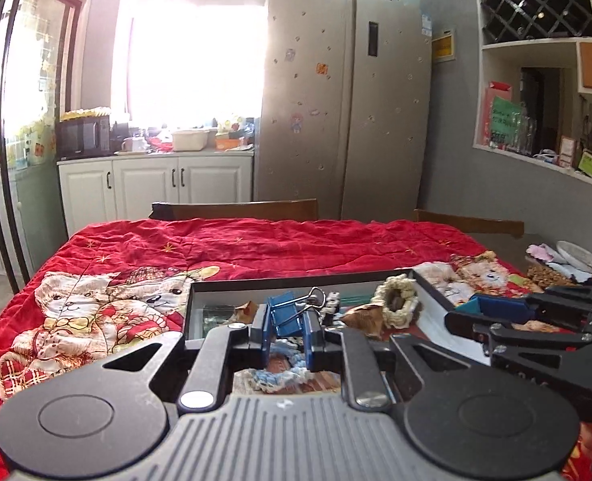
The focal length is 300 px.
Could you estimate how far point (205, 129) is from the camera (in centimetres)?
176.5

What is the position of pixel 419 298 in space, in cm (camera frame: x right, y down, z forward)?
(18.1, 8.4, 40.5)

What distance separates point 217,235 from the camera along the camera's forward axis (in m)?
0.579

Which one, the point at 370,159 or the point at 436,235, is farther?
the point at 370,159

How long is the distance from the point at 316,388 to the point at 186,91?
2.256 metres

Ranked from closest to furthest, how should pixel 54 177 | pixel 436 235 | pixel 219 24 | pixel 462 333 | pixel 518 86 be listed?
pixel 462 333, pixel 436 235, pixel 518 86, pixel 54 177, pixel 219 24

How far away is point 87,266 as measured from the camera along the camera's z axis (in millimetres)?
427

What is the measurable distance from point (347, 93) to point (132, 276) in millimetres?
1331

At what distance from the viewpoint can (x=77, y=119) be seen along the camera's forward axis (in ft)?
4.796

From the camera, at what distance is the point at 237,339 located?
0.341ft

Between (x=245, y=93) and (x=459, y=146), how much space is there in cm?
150.6

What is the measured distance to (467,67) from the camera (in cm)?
116.8

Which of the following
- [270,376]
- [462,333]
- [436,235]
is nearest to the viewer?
[462,333]

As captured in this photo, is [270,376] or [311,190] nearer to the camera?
[270,376]

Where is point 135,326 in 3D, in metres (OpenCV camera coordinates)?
(-0.195, 0.105, 0.317)

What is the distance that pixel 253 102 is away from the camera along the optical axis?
2.019m

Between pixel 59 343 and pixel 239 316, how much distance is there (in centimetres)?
22.4

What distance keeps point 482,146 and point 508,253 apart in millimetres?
763

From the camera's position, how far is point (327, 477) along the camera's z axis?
1.50 inches

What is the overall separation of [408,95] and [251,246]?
4.455 ft

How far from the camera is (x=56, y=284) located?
1.161 feet

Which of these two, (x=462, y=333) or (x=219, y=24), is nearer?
(x=462, y=333)

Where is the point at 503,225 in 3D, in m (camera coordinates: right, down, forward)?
(0.727, -0.053, 0.866)
